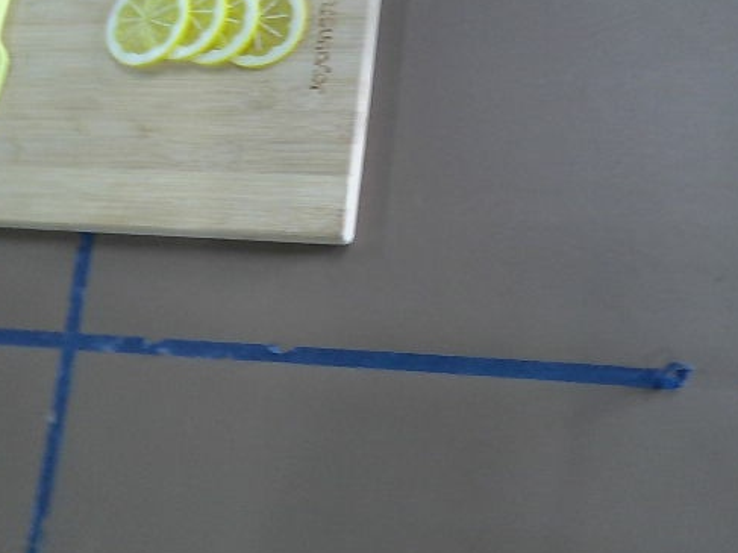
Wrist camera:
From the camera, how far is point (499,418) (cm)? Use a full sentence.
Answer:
The range from the camera to point (499,418) is 37 cm.
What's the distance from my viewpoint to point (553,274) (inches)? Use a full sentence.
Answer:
From the lens, point (553,274) is about 15 in away.
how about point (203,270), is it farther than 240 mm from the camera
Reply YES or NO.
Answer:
YES.
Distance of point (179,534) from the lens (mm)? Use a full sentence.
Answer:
From where the picture was taken, point (179,534) is about 395 mm away.
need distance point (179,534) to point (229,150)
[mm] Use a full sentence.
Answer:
The distance from point (179,534) to point (229,150) is 217 mm.
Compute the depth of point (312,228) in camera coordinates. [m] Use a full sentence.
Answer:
Point (312,228) lies at roughly 0.39 m from the camera.
